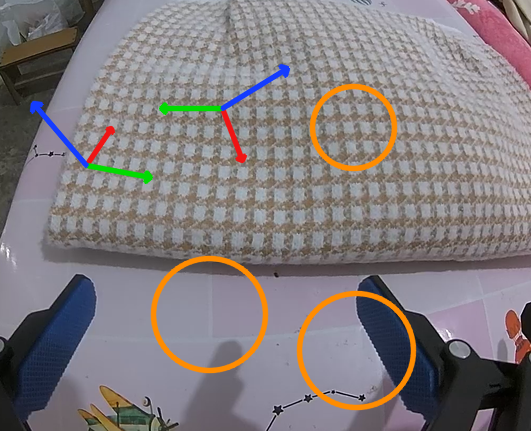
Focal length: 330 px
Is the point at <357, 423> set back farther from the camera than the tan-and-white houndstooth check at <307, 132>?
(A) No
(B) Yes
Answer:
(A)
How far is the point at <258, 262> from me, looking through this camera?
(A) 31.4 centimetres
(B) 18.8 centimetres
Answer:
(B)
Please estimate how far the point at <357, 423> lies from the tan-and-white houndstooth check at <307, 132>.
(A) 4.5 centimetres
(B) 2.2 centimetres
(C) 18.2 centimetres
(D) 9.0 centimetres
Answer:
(C)
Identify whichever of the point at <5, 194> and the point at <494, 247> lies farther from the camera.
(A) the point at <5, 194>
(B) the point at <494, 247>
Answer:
(A)
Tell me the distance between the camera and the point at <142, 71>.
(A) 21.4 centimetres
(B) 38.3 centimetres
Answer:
(A)
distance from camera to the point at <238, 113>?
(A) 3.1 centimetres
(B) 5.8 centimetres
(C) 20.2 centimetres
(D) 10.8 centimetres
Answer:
(C)
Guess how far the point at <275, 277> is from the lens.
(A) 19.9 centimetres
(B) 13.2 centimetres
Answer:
(A)
